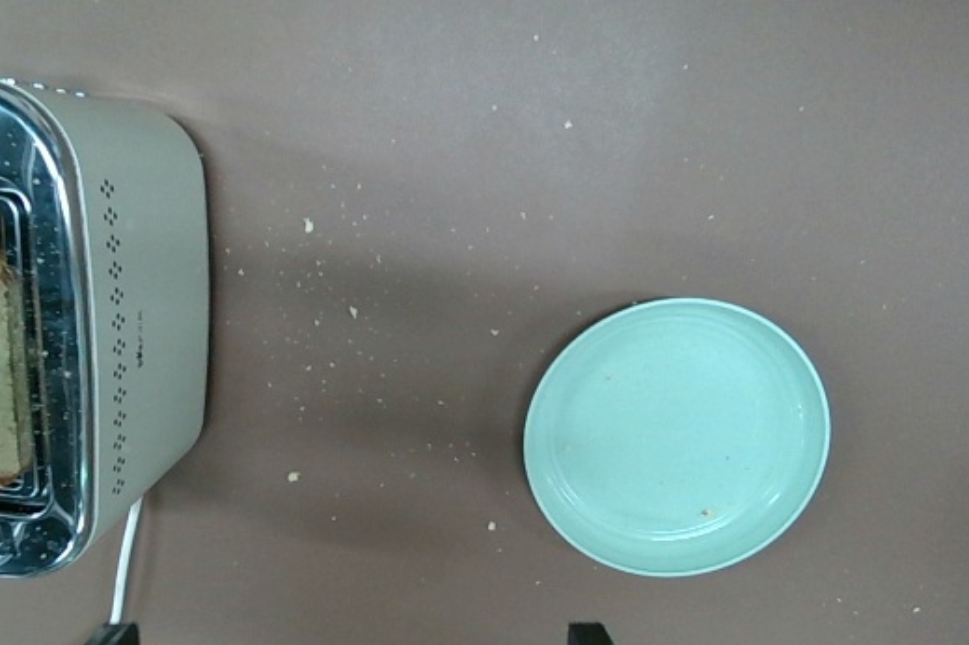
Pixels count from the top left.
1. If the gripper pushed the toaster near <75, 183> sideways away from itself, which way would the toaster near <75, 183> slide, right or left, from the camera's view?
left
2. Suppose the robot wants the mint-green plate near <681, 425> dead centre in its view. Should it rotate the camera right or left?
right
